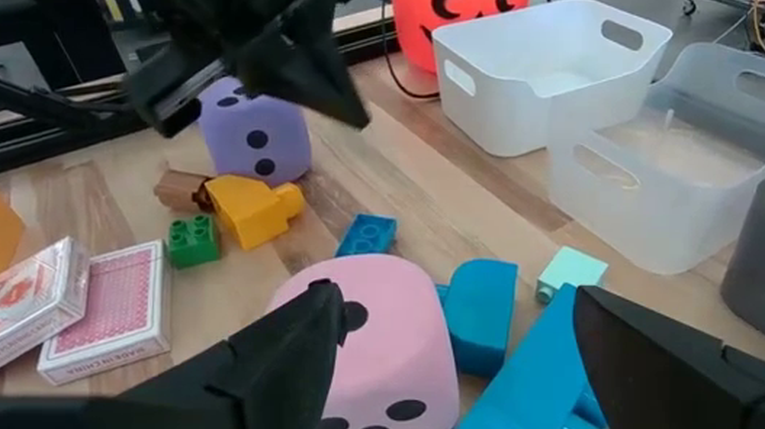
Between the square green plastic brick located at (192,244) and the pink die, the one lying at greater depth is the square green plastic brick.
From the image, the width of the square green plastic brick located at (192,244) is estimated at 3 cm.
